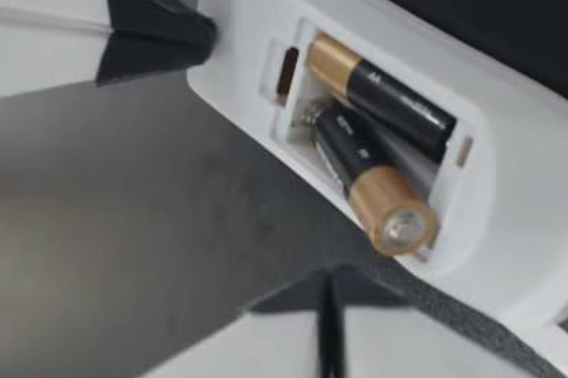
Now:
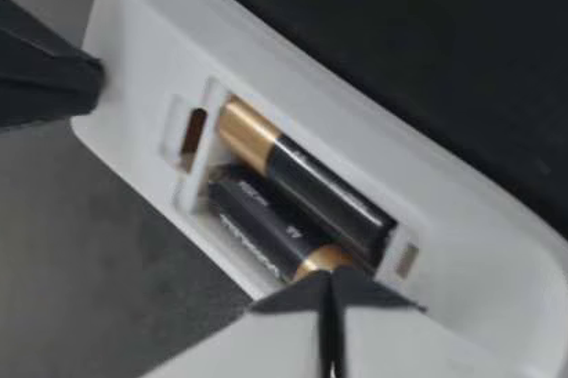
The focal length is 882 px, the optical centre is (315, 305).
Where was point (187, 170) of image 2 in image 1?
[282, 104]
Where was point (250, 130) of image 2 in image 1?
[334, 61]
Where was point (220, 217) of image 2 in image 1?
[316, 145]
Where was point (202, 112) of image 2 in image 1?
[295, 50]
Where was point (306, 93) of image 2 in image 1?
[382, 24]
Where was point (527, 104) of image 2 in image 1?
out of view
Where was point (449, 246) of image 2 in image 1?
[500, 133]
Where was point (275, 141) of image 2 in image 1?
[355, 67]
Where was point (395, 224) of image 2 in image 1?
[456, 121]
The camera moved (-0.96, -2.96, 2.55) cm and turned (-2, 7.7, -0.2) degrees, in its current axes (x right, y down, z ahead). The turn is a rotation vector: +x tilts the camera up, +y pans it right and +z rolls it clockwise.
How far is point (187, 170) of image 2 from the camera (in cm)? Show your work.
Match in image 1: (282, 104)
Lens distortion: small
Corrected for the turn = (282, 104) rotated by (2, -7.7, 0.2) degrees = (162, 68)
Shift in y = 68 - 170 = -102 px
Pixels from centre = 68 - 305 = -237 px
Depth = (focal length * move down - pixels from centre * move ahead) / shift = (882 * (-2.96) - (-237) * 2.55) / (-102) = (-2610.72 - (-604.35)) / (-102) = -2006.37 / (-102) = 19.7 cm
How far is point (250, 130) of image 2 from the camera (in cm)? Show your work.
Match in image 1: (334, 61)
Lens distortion: small
Corrected for the turn = (334, 61) rotated by (2, -7.7, 0.2) degrees = (216, 26)
Shift in y = 26 - 130 = -104 px
Pixels from centre = 26 - 305 = -279 px
Depth = (focal length * move down - pixels from centre * move ahead) / shift = (882 * (-2.96) - (-279) * 2.55) / (-104) = (-2610.72 - (-711.45)) / (-104) = -1899.27 / (-104) = 18.3 cm
